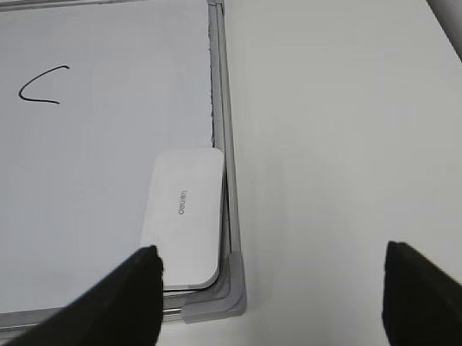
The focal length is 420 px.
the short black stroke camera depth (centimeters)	46.1
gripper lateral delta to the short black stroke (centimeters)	25.0 to the left
